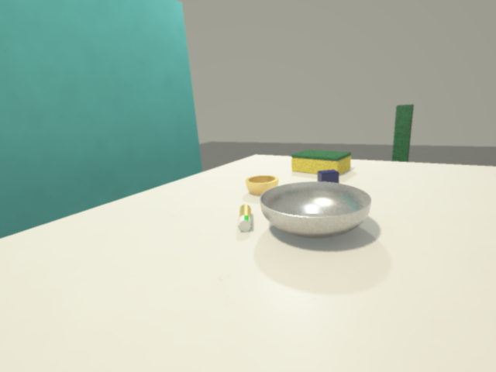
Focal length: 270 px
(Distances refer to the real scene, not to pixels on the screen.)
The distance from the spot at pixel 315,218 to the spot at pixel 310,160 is 29.0 cm.
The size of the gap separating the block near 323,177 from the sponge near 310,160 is 4.0 cm.
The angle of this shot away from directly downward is 74 degrees.
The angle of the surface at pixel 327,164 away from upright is 2 degrees.
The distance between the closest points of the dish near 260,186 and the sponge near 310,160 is 10.6 cm.
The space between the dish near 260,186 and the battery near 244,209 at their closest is 6.6 cm.
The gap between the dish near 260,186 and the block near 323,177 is 6.7 cm.
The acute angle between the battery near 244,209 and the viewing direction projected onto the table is 1 degree.
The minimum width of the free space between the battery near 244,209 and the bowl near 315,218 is 1.7 cm.
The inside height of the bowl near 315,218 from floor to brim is 3.2 cm.
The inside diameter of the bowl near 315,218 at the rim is 11.1 cm.
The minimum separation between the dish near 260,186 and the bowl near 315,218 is 6.3 cm.
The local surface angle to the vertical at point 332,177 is 2 degrees.
